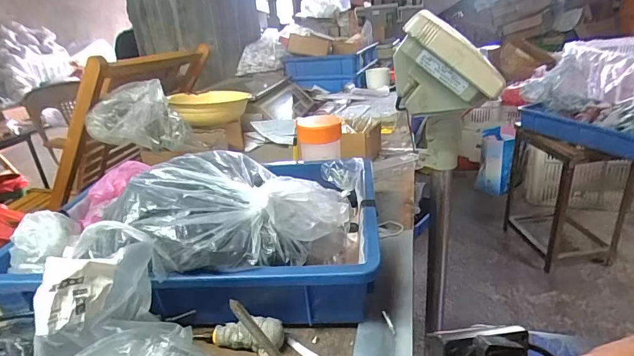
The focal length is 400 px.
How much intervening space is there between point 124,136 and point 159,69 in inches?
17.10

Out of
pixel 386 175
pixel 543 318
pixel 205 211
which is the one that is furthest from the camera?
pixel 543 318

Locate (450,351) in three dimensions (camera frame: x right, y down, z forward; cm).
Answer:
(9.1, 11.9, 27.4)

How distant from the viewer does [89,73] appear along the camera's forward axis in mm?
811

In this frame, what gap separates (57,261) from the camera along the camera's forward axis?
0.307 meters

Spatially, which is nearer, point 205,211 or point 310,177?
point 205,211

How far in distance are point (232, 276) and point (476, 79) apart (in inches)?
15.78

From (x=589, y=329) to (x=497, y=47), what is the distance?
1.814 meters

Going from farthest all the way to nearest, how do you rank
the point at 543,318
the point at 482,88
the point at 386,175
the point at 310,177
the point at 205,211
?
the point at 543,318, the point at 386,175, the point at 310,177, the point at 482,88, the point at 205,211

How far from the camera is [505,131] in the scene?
6.563ft

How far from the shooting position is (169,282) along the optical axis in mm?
372

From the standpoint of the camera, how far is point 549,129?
1251 mm

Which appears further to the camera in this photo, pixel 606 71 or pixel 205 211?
pixel 606 71

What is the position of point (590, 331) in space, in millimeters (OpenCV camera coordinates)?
(772, 434, 1134)

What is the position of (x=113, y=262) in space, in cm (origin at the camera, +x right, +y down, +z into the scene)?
(-16.0, 6.7, 31.1)

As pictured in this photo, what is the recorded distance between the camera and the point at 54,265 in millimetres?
308

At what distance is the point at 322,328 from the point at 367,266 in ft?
0.303

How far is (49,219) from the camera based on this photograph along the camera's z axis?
0.457 metres

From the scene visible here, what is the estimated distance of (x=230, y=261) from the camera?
1.189ft

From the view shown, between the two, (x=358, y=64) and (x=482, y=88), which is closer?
(x=482, y=88)

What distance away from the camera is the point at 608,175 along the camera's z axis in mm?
1632

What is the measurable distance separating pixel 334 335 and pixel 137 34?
4.427ft

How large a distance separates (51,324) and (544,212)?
5.871 ft
